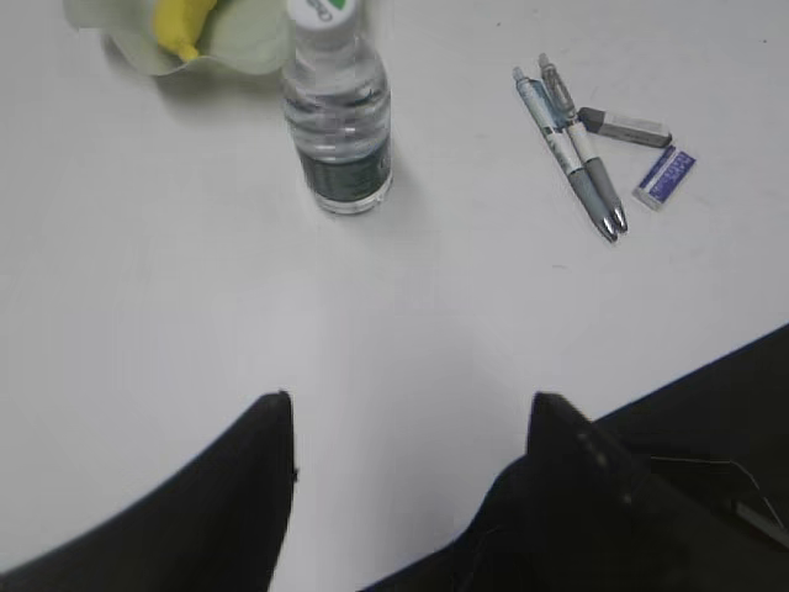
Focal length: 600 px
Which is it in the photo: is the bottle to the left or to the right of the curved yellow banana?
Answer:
right
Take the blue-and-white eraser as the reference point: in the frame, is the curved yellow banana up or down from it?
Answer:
up
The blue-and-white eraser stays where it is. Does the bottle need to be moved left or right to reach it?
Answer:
right
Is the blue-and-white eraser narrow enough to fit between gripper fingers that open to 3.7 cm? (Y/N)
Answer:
Y
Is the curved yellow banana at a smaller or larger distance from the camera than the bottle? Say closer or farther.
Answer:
farther
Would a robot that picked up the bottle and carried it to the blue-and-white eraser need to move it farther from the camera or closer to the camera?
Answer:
farther
